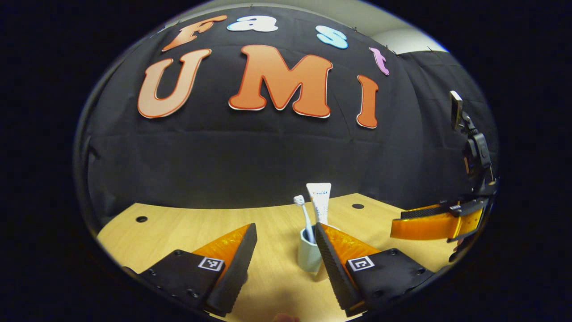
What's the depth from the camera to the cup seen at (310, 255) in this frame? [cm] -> about 21.6 centimeters
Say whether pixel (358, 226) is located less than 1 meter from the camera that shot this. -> yes
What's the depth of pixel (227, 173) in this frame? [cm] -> about 48.4 centimeters
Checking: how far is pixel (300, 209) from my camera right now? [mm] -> about 565 millimeters
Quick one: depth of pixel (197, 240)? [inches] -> about 11.7 inches
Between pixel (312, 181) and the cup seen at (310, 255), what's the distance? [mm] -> about 418 millimeters
